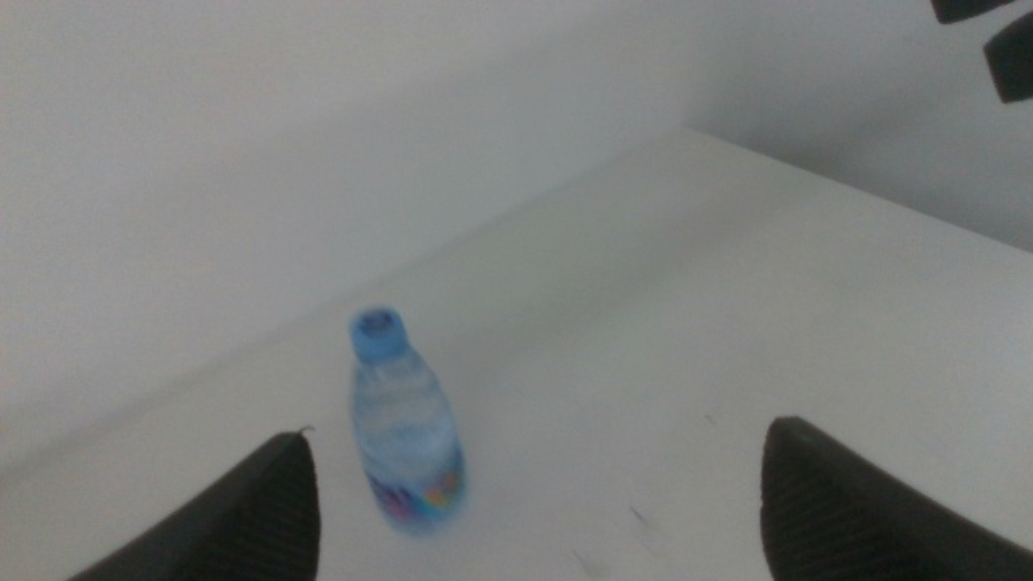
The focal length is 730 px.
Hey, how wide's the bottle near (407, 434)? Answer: roughly 64 mm
